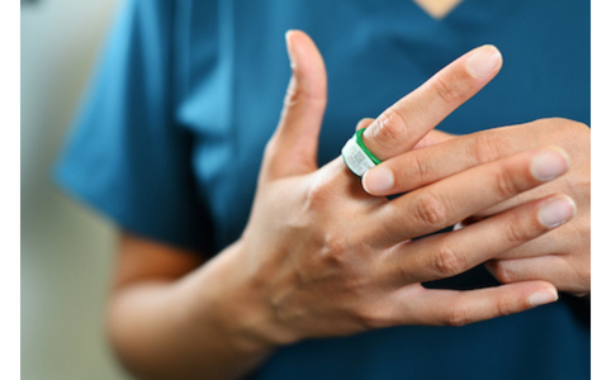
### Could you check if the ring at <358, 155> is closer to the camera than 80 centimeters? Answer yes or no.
Yes

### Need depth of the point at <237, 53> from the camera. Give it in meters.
0.528

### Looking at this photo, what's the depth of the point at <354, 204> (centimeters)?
41.8

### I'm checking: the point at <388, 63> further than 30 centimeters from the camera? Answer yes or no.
Yes

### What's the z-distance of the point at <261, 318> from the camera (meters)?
0.488

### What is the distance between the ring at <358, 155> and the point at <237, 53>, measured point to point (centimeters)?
16.3

